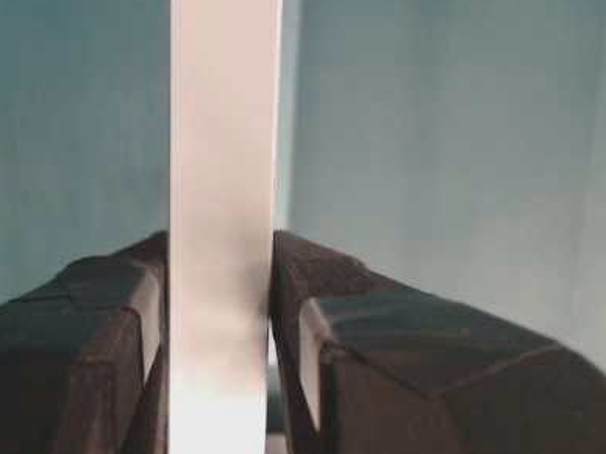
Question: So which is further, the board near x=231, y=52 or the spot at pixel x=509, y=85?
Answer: the spot at pixel x=509, y=85

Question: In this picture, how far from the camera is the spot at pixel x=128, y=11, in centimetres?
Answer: 45.3cm

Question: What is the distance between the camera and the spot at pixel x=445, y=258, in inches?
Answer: 19.3in

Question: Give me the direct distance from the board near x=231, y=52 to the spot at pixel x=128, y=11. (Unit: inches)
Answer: 13.2in

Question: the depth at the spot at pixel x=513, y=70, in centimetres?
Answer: 46.7cm

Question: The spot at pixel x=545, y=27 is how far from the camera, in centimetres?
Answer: 46.2cm

